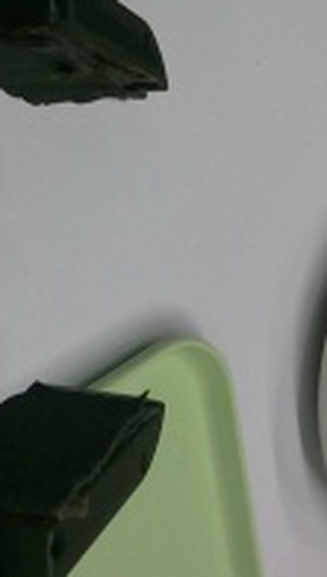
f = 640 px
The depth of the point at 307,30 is 31.9 cm.
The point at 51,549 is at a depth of 7.9 cm.
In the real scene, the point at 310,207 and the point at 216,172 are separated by 8.3 cm, point to point.
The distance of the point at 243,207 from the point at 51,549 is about 23.0 cm.
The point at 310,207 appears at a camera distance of 33.7 cm.
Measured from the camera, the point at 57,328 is 22.0 cm away.
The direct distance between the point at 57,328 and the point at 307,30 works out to 20.9 cm.
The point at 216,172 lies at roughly 27.5 cm from the camera.
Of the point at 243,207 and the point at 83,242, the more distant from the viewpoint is the point at 243,207.
